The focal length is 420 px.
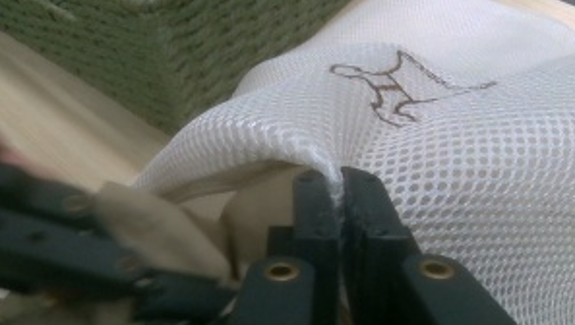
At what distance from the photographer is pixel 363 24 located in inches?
14.83

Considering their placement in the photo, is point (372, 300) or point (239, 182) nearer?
point (372, 300)

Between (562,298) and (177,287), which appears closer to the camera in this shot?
(177,287)

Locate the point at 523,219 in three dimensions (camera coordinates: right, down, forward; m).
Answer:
(0.075, 0.018, 0.131)

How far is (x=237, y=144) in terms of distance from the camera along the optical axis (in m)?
0.118

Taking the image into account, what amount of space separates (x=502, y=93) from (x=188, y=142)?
129mm

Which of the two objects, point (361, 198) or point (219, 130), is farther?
point (219, 130)

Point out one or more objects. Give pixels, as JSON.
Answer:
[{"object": "white mesh bag", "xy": [543, 165]}]

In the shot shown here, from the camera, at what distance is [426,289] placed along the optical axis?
6.5 centimetres

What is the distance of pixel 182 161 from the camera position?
0.135m

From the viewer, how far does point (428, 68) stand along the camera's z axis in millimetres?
200

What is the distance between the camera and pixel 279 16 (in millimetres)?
320

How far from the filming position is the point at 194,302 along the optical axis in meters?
0.101

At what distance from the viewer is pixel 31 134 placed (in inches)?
12.79

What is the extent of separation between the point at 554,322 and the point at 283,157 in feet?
0.400

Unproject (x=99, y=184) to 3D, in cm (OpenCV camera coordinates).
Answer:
(-13.4, 1.6, 30.1)

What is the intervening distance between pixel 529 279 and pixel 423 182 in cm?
5.9

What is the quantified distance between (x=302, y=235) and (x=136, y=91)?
0.262 m
